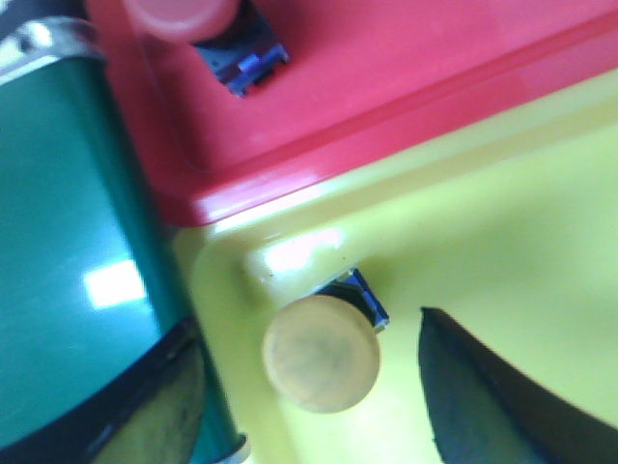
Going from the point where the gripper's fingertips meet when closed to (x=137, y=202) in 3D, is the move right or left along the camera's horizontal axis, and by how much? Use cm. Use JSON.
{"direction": "left", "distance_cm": 6.3}

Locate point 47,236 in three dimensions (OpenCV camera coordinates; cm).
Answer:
(-9.0, 0.5, 16.8)

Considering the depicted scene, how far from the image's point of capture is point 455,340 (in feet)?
0.313

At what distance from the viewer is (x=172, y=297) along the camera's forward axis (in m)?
0.170

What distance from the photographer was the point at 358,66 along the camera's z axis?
218 mm

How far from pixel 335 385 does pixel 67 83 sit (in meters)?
0.135

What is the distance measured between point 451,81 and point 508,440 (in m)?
0.165

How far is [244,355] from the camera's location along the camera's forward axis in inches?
8.76

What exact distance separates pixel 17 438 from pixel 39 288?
0.057 m

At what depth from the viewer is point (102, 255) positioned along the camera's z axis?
16.6 centimetres

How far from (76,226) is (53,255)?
14mm

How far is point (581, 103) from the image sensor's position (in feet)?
0.589

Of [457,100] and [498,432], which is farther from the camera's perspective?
[457,100]

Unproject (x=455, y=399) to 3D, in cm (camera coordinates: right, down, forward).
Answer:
(2.9, 3.4, 9.2)

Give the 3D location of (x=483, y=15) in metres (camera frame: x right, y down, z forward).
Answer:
(0.077, -0.089, 0.209)

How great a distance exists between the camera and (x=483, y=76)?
0.190 metres

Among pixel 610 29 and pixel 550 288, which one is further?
pixel 550 288

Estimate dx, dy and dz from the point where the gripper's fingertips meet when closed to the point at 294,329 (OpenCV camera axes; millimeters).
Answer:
(-6, 3, 35)

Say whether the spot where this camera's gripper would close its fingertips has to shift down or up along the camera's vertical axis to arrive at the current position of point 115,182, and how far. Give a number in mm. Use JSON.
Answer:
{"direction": "up", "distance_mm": 45}

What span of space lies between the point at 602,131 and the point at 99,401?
21.6cm

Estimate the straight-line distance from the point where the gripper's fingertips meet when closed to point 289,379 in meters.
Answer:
0.042

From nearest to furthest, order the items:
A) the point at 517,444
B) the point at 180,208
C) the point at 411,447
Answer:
1. the point at 517,444
2. the point at 180,208
3. the point at 411,447

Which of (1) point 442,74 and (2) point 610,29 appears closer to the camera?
(2) point 610,29

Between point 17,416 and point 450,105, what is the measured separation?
19.9 cm

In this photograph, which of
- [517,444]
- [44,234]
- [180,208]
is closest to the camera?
[517,444]

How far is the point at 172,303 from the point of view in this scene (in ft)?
0.556

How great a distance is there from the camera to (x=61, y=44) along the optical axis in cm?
16.3
